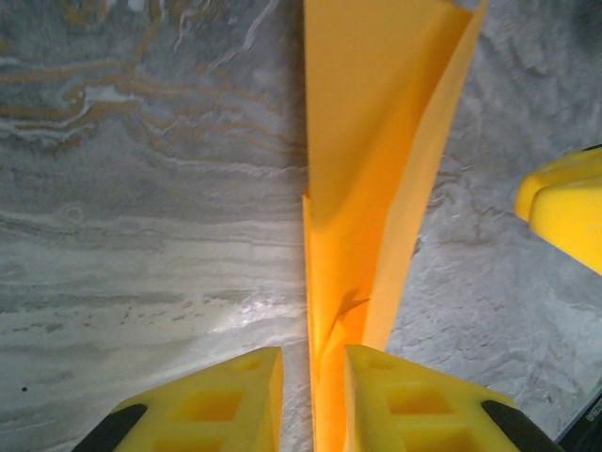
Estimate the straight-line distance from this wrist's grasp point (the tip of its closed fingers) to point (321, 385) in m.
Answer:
0.041

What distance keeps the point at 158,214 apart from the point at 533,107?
194 millimetres

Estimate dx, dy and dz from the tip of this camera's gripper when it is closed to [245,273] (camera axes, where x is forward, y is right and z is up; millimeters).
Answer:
(16, -19, 21)

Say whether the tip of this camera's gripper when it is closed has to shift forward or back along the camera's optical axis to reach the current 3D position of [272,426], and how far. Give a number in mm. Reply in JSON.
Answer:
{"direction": "back", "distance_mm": 21}

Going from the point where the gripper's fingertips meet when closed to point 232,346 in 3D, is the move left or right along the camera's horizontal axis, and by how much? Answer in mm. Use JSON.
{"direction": "left", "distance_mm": 23}

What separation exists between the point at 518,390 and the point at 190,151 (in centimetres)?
25.3

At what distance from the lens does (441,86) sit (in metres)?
0.140

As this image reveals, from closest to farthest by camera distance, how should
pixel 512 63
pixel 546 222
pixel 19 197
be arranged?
pixel 19 197 < pixel 546 222 < pixel 512 63

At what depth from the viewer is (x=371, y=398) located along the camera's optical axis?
6.5cm

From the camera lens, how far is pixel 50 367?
8.3 centimetres

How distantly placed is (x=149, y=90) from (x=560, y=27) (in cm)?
21.5

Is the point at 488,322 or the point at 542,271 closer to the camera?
the point at 488,322

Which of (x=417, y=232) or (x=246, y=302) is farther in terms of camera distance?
(x=417, y=232)

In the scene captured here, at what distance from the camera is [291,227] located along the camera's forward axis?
0.378ft

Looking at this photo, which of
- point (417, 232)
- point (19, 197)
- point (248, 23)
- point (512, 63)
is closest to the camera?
point (19, 197)

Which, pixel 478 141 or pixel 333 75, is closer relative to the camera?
pixel 333 75

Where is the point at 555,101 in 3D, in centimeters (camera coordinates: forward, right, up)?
(20.4, 13.9, 7.0)

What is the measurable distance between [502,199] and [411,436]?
6.31 inches

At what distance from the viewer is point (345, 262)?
12.1cm

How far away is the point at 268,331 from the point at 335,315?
2.3cm

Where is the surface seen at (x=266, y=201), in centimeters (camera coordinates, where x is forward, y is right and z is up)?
(10.9, -1.1, 0.7)

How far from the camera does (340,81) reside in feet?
0.376

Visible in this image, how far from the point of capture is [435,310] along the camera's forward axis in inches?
6.59

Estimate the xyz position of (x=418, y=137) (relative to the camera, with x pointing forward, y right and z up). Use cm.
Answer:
(13.5, 4.1, 3.2)

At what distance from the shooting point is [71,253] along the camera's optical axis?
3.24 inches

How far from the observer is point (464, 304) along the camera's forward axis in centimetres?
18.1

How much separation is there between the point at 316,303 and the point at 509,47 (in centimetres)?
14.9
